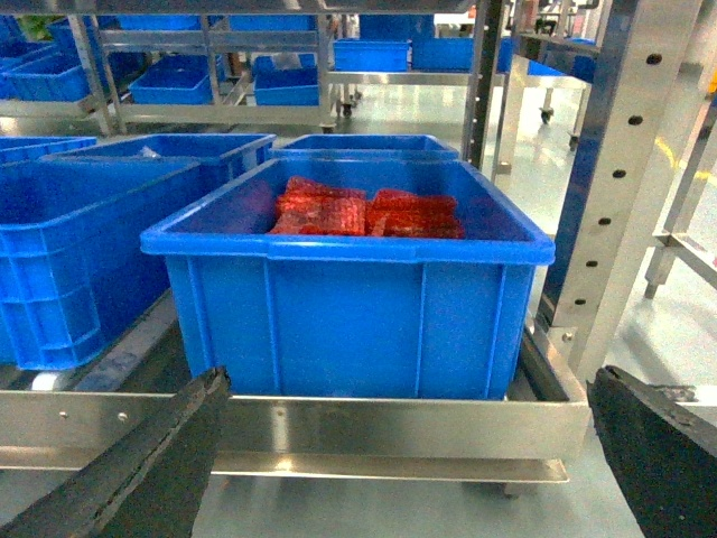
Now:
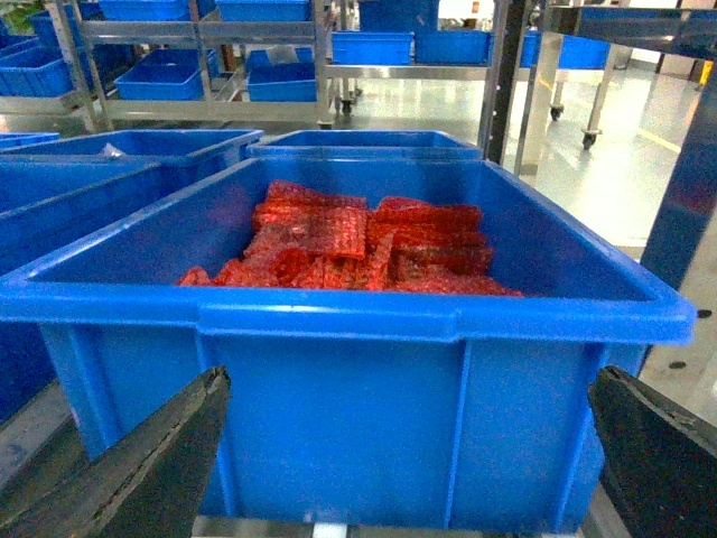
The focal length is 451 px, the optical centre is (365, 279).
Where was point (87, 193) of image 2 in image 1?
[155, 185]
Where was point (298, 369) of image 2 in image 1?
[324, 285]
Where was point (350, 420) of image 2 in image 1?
[355, 320]
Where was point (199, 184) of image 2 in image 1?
[240, 178]
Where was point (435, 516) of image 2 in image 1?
[408, 392]
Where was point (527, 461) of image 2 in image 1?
[466, 348]
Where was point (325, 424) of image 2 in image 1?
[339, 323]
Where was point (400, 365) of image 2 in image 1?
[385, 282]
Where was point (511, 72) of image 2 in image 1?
[488, 86]
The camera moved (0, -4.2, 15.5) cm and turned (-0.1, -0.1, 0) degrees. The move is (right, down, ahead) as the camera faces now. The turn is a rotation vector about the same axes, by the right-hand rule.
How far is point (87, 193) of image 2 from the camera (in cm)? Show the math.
In image 1: (155, 185)
Lens distortion: small
Corrected for the turn = (155, 185) rotated by (0.1, 0.1, 0) degrees = (156, 184)
Parallax in x = 156 - 87 = 69 px
Pixels from centre = 156 - 365 = -209 px
Depth = (focal length * move right - pixels from centre * move ahead) / parallax = (451 * 0 - (-209) * 15.5) / 69 = (0 - (-3239.5)) / 69 = 3239.5 / 69 = 46.9 cm
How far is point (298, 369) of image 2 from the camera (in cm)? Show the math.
In image 1: (324, 285)
Lens distortion: small
Corrected for the turn = (324, 285) rotated by (0.1, 0.1, 0) degrees = (325, 284)
Parallax in y = 284 - 369 = -85 px
Pixels from centre = 284 - 279 = 5 px
Depth = (focal length * move down - pixels from centre * move ahead) / parallax = (451 * (-4.2) - 5 * 15.5) / (-85) = (-1894.2 - 77.5) / (-85) = -1971.7 / (-85) = 23.2 cm
